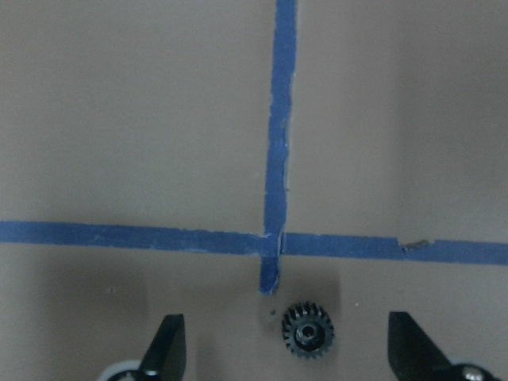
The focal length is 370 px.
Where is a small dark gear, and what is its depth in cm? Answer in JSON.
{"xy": [307, 329], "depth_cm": 15.8}
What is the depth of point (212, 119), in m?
0.15
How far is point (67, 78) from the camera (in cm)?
15.3
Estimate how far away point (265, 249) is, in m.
0.16
